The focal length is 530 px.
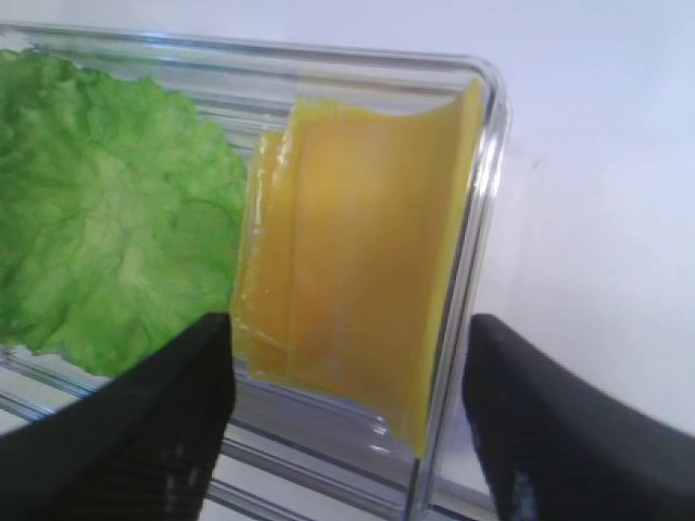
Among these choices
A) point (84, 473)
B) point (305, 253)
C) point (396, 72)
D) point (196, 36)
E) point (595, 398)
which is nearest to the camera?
point (84, 473)

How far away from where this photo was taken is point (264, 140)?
193 mm

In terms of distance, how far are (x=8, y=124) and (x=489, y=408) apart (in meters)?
0.197

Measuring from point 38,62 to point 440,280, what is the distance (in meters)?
0.174

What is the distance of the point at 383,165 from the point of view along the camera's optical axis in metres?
0.165

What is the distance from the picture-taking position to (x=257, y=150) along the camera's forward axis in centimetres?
19.5

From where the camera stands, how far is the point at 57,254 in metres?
0.218

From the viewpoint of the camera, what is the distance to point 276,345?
186mm

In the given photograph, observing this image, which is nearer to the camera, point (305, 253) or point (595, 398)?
point (595, 398)

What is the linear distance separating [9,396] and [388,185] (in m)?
0.205

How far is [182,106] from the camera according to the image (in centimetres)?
20.5

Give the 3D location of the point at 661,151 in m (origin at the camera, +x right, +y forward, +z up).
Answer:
(0.103, 0.176, 0.031)

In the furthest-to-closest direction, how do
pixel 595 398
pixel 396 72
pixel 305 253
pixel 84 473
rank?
pixel 396 72 → pixel 305 253 → pixel 595 398 → pixel 84 473

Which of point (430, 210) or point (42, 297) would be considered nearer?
point (430, 210)

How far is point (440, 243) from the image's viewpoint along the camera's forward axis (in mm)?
138

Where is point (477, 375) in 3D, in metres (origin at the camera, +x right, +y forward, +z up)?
(0.026, 0.110, -0.027)

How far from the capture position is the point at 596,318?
0.603 feet

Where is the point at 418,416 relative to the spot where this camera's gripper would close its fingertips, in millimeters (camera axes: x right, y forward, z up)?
(18, 17, -20)

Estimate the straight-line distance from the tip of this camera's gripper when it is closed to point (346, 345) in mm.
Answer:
46

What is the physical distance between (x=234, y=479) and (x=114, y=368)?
0.242 feet

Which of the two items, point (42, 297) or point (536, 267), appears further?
point (42, 297)

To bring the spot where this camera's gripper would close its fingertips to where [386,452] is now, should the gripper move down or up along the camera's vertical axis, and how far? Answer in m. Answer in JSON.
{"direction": "down", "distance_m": 0.056}

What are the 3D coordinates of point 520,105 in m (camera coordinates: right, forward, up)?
(0.061, 0.192, 0.050)

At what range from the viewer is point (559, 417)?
0.075 m

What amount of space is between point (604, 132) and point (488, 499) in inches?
5.41

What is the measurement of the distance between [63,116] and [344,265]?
133 mm

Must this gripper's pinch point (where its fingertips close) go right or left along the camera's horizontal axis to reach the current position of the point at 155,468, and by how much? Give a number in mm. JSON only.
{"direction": "left", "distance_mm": 28}
